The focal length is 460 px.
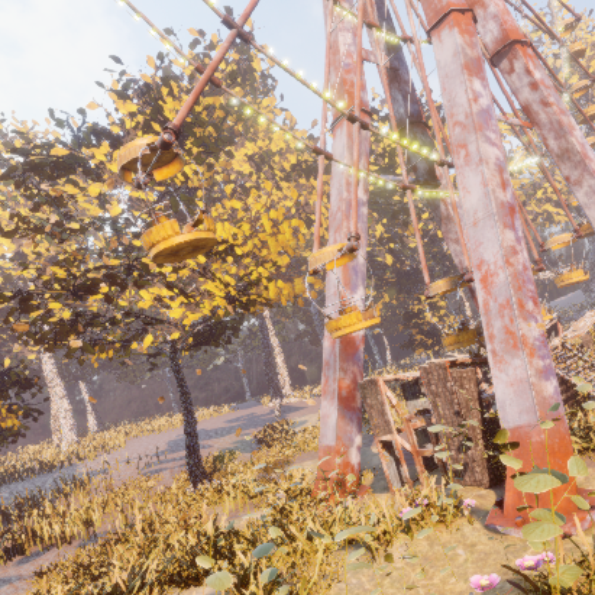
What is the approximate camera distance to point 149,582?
11848mm

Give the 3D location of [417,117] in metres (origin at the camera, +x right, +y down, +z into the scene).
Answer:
(6.19, -8.99, 23.39)

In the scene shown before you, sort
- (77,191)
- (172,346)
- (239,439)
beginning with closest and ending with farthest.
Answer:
(77,191)
(172,346)
(239,439)

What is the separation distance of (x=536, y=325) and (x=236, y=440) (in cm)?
2619

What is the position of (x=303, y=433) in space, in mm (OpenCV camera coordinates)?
(530, 9147, 30574)

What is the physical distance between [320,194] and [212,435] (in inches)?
1066

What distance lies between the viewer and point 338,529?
38.3 feet

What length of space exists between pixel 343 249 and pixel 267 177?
32.3 meters

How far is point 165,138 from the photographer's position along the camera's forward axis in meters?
11.2

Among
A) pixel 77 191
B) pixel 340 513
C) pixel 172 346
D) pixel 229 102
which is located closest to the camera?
pixel 340 513

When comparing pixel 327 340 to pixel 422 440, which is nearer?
pixel 422 440

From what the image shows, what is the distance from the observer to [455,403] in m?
12.7

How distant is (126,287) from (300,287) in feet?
27.2

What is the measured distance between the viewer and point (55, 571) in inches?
679

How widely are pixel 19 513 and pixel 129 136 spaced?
19349 millimetres

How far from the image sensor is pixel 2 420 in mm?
23236

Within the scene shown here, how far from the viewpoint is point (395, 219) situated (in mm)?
41118

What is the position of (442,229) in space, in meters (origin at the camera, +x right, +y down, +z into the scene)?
(7.90, -3.62, 24.42)

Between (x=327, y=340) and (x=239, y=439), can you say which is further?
(x=239, y=439)

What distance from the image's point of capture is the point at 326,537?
774 cm

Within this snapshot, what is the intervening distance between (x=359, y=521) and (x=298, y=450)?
1330cm

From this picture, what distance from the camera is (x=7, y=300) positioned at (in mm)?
18955

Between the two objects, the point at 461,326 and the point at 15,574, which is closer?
the point at 461,326
